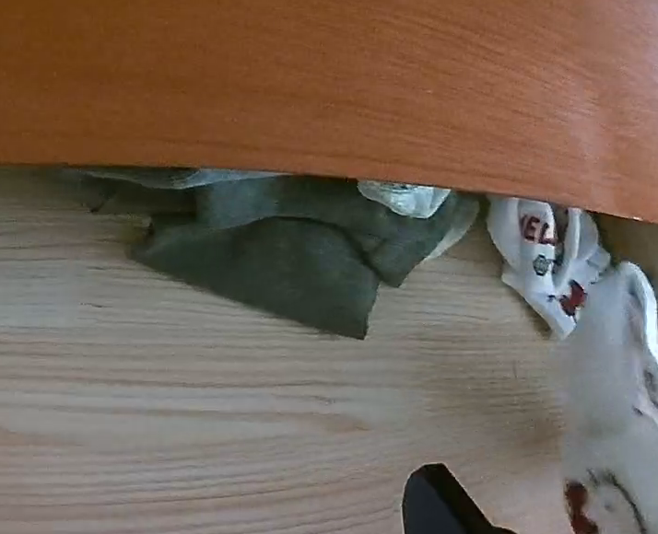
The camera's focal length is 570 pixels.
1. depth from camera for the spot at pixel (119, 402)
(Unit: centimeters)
Approximately 16.5 cm
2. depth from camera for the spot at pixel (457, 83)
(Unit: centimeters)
Approximately 8.6 cm
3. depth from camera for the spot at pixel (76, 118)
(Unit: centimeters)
Approximately 7.5 cm
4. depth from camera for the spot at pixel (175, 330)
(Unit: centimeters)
Approximately 18.4 cm
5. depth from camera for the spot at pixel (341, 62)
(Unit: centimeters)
Approximately 7.8 cm
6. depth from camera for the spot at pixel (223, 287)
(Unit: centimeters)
Approximately 19.4 cm
